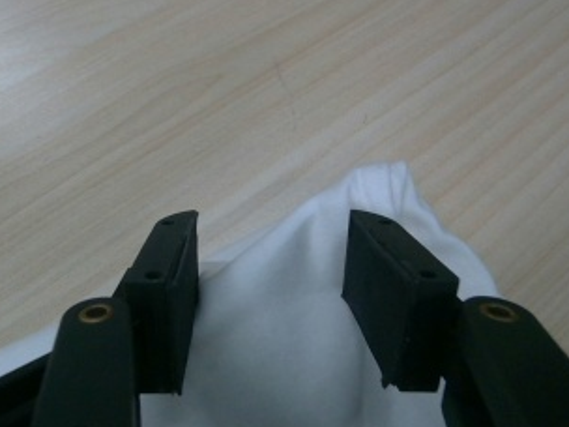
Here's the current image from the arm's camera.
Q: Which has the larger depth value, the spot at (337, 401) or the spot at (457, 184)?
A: the spot at (457, 184)
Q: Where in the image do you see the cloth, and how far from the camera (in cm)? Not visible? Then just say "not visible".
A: (276, 362), 11.2cm
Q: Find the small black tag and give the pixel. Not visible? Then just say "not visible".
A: not visible
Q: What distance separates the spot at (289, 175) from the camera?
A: 16.1cm
